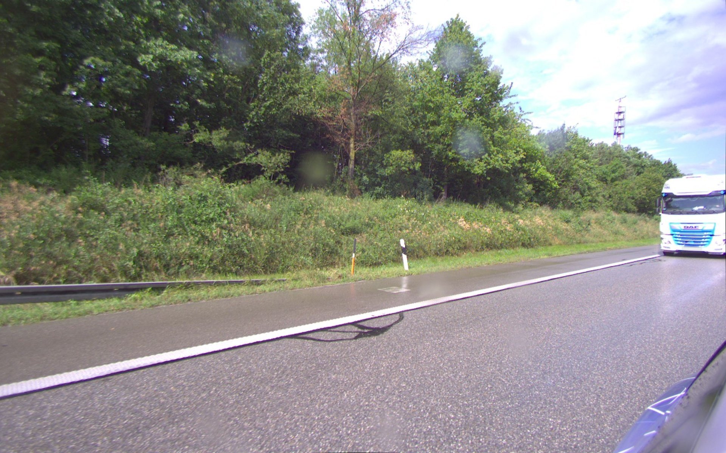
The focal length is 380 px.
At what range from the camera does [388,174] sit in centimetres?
2193

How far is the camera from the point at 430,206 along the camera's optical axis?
21.4 m

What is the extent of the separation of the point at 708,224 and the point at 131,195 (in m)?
23.8

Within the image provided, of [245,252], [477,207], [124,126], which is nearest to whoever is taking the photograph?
[245,252]

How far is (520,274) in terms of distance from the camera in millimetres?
11034

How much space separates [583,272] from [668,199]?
11.8 meters

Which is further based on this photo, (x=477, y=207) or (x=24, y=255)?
(x=477, y=207)

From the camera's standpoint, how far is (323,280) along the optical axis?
9.41 m

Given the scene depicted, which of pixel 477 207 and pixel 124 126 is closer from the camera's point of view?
pixel 124 126

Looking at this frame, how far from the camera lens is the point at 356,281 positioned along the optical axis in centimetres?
986

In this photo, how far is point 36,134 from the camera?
40.5 feet

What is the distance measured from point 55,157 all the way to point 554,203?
126 feet

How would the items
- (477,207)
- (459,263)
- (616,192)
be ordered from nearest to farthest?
(459,263) → (477,207) → (616,192)

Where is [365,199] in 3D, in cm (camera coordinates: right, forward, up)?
(38, 1973, 115)

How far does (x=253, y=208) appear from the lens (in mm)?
13136

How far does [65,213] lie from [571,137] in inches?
1969

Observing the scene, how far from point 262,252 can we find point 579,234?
1021 inches

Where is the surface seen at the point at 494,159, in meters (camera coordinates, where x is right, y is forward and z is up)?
(9.03, 24.91, 4.01)

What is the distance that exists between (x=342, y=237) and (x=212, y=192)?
4.93m

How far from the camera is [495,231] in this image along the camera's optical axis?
20.6 metres

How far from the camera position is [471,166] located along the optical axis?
25.1 m

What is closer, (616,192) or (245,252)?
(245,252)

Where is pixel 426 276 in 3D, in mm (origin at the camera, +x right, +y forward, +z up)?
(1955, 10680, -1497)
